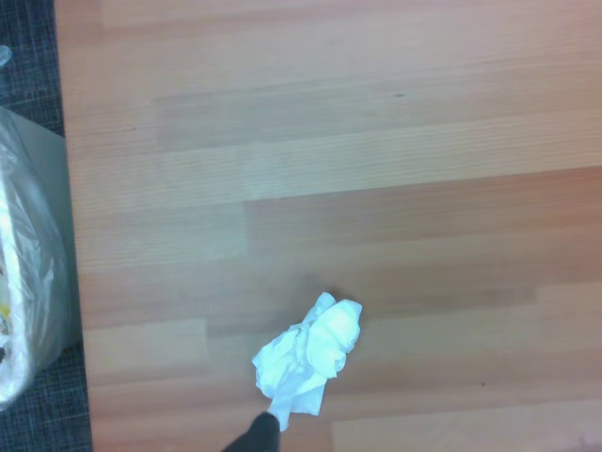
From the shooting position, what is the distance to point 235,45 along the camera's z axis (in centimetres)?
39.1

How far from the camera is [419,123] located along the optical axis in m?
0.391

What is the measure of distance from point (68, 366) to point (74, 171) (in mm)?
721

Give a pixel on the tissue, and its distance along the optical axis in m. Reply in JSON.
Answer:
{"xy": [308, 360], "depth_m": 0.363}

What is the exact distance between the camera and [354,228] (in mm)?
393

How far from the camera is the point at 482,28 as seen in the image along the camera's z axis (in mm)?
390

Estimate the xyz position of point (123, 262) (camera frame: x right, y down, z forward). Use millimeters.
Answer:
(-129, 23, 394)

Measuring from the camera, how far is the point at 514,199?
15.41 inches

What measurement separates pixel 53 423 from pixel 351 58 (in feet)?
2.956

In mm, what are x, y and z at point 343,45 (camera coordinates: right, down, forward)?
(24, -126, 390)

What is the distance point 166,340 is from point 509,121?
0.924 feet

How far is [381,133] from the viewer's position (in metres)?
0.391

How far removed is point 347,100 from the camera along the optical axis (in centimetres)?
39.1

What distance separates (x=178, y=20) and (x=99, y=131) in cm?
9.4

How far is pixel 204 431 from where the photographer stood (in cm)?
39.6
